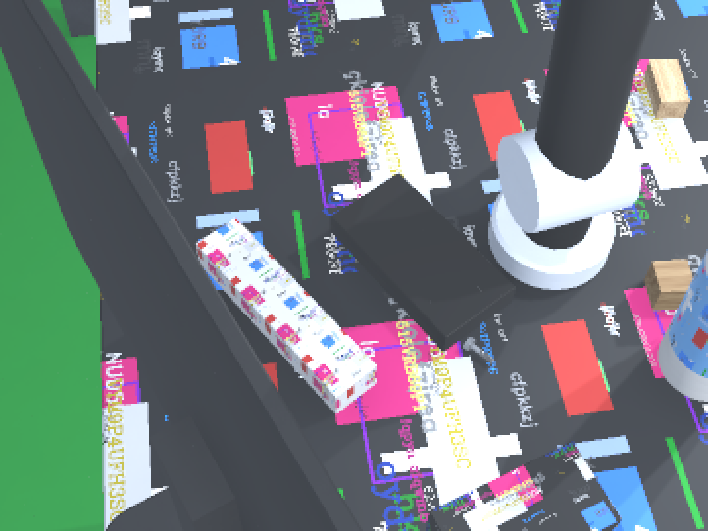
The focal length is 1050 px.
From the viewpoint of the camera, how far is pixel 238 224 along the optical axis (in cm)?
96.4

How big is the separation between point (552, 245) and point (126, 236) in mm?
526

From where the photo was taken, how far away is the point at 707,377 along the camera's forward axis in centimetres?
87.5

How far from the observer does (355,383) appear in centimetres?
88.1

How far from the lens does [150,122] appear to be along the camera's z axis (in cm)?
107.3

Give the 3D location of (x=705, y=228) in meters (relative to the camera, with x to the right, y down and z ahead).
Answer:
(0.340, -0.036, 1.008)

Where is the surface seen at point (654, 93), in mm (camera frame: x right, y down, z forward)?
(314, -180, 1083)

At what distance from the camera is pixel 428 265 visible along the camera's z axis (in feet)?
3.114

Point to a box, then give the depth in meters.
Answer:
[287,316], 0.912 meters

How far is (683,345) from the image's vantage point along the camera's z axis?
0.870 meters

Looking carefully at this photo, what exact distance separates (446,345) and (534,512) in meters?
0.190

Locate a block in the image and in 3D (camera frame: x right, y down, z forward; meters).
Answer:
[667,283], at (0.281, 0.016, 0.935)

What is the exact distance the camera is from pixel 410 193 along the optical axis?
993 mm

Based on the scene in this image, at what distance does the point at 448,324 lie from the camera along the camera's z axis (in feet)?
3.007

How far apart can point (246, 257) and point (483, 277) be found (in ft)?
0.701
